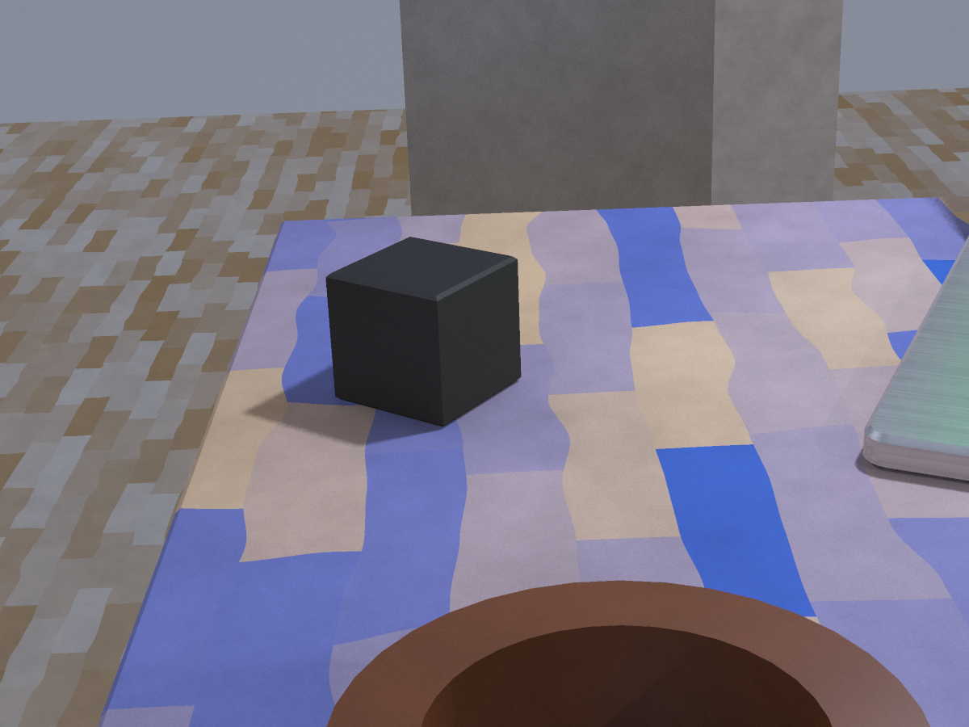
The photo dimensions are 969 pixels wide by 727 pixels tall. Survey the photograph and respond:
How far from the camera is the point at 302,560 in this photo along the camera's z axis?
17.64 inches

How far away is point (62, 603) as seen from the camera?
2222mm

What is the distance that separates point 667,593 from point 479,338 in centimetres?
21.0

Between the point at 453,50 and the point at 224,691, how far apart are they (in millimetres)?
2021

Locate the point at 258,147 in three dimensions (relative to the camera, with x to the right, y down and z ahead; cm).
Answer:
(-63.6, -60.9, 446.2)

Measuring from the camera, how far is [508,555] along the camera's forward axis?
446mm

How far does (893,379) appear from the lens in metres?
0.521

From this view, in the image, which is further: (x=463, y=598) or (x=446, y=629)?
(x=463, y=598)

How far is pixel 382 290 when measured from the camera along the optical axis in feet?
1.703

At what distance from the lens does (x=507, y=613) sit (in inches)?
12.93

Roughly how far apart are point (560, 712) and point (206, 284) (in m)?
3.163

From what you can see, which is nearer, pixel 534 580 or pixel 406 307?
pixel 534 580

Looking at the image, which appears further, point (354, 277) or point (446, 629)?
point (354, 277)

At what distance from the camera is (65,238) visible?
147.87 inches

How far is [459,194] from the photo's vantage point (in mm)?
2423

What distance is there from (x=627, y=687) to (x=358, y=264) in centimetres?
24.4

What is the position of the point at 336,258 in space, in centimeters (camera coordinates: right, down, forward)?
(-6.4, -4.5, 68.8)
